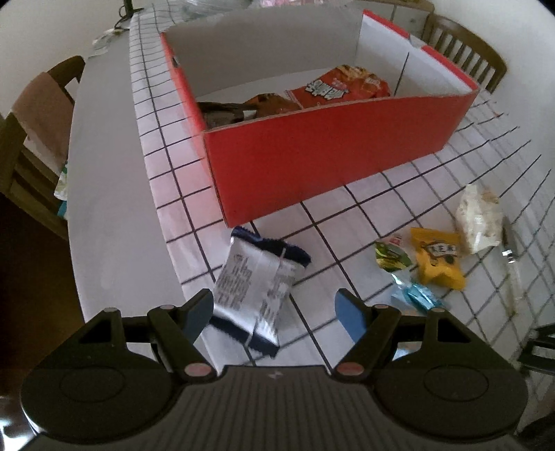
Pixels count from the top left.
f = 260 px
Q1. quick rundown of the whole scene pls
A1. An open red box with a few brown and red packets inside sits on a table with a checked cover. A pale rectangular item with dark blue corners lies in front of it, and small green, gold, blue and white pieces are scattered to the right. The black gripper is at the bottom and wooden chairs are visible behind.

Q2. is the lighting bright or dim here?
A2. bright

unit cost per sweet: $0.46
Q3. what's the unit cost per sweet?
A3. Each sweet costs $0.46.

Q4. Tell me how far into the scene the red cardboard box located at (330, 156) sits, measured from the camera. (Unit: mm)
A4. Approx. 181 millimetres.

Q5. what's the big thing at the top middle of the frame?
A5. open red box, white inside

